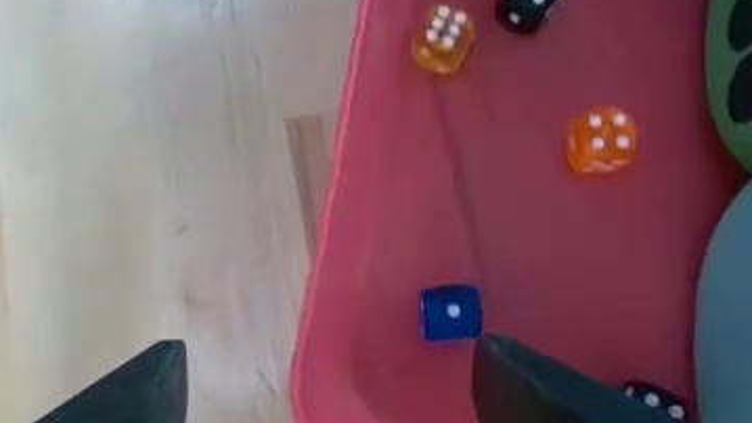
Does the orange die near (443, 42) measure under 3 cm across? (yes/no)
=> yes
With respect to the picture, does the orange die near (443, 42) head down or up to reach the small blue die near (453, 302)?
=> down
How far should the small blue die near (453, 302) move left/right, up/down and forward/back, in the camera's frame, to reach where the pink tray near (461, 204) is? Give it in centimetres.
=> right: 0.6, up: 2.6, forward: 1.4
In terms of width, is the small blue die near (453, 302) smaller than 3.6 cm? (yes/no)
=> yes
